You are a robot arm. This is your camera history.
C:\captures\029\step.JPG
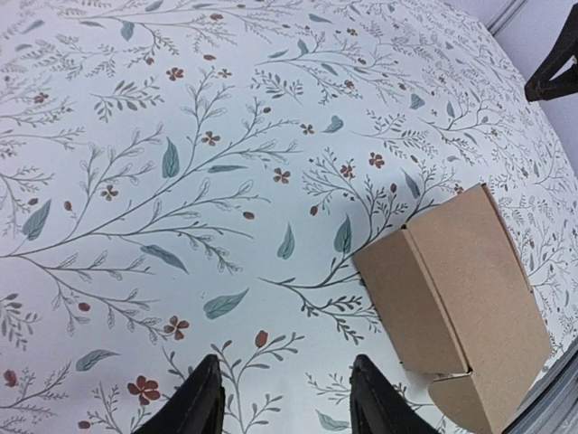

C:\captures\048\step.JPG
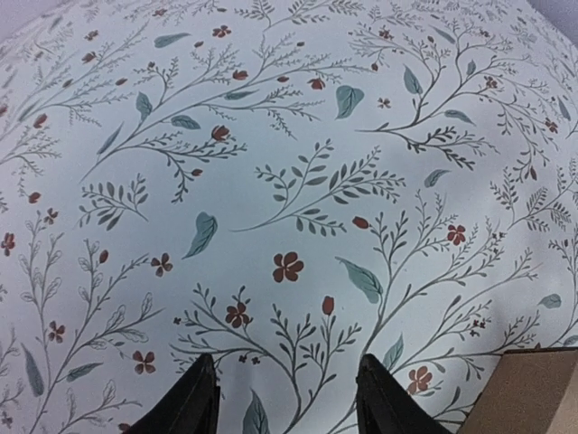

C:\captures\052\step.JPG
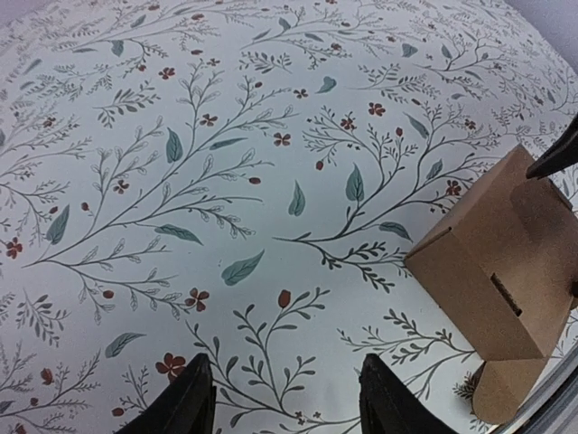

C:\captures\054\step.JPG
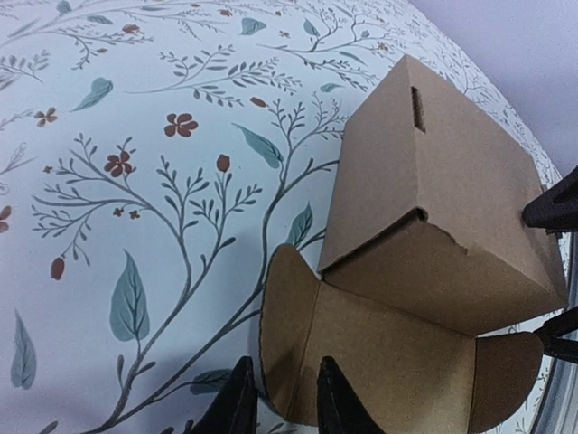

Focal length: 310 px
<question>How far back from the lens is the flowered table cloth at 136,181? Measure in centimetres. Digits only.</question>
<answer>11.6</answer>
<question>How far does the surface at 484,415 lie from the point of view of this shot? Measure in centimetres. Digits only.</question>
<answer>11.1</answer>
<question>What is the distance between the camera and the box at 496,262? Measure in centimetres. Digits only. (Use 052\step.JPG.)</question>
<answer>14.1</answer>
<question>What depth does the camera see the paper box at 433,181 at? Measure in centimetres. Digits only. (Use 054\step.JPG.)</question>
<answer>8.9</answer>
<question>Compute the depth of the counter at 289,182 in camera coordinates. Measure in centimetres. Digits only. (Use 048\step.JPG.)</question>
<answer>17.7</answer>
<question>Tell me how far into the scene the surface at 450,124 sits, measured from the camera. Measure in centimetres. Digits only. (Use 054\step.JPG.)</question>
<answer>11.3</answer>
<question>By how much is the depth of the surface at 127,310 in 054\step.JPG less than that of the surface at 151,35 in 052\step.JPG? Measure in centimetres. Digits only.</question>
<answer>19.3</answer>
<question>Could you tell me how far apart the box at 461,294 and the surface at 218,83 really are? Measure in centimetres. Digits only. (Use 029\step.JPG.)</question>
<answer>25.1</answer>
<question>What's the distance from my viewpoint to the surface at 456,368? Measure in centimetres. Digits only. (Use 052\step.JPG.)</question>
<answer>17.2</answer>
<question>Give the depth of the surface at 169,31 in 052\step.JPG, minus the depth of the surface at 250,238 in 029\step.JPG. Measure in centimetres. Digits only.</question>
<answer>7.8</answer>
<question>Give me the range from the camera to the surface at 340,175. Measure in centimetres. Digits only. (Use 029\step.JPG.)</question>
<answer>25.0</answer>
